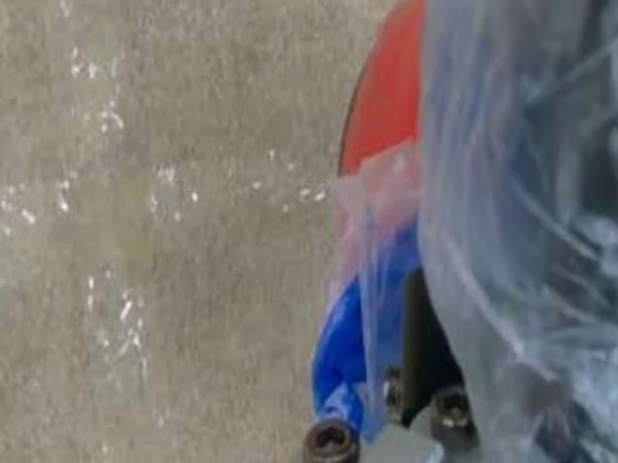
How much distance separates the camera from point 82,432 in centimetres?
40.8

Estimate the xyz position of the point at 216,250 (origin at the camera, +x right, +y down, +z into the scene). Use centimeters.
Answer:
(-5.8, 1.0, 42.7)

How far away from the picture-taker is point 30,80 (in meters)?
0.405

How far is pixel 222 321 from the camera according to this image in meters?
0.428

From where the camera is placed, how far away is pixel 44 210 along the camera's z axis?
0.405 meters

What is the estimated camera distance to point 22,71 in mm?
404

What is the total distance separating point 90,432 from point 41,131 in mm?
139

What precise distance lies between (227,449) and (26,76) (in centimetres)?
20.9

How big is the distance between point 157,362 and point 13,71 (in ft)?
0.501

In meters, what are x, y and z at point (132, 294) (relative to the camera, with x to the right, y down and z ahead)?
(-0.107, 0.030, 0.416)

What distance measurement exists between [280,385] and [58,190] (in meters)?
0.163

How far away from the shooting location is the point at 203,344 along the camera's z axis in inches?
16.73

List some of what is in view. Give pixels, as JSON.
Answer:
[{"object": "red wall", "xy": [384, 99]}, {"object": "crinkly liner bag", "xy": [581, 217]}]

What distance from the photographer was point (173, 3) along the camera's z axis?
0.423 m

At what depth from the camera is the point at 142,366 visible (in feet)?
1.366
